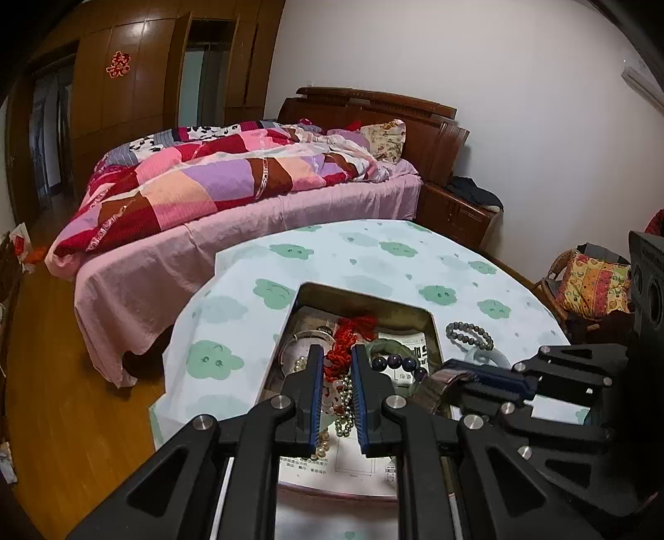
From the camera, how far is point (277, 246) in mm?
384

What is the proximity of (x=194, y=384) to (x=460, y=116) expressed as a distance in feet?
7.098

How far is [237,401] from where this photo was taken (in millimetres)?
189

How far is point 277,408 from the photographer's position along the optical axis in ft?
0.247

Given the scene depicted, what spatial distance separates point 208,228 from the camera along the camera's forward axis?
71.7cm

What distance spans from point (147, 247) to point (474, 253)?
84.0 cm

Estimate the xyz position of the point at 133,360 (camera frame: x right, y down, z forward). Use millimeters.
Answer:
(-788, 289, 736)

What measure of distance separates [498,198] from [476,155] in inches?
14.27

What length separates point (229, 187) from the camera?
77.6cm

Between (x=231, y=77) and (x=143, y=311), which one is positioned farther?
(x=231, y=77)

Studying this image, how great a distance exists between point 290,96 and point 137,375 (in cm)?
321.2

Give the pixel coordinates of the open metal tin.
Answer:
(433, 332)

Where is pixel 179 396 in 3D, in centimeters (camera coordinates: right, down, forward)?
(-14.0, 10.0, 18.5)

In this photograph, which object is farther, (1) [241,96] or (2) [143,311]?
(1) [241,96]

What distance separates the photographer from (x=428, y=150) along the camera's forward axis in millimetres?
1556

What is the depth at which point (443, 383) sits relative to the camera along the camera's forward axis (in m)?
0.115

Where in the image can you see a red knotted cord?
[347, 347]

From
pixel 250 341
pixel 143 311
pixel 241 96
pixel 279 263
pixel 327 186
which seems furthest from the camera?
pixel 241 96

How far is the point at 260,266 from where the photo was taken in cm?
33.8
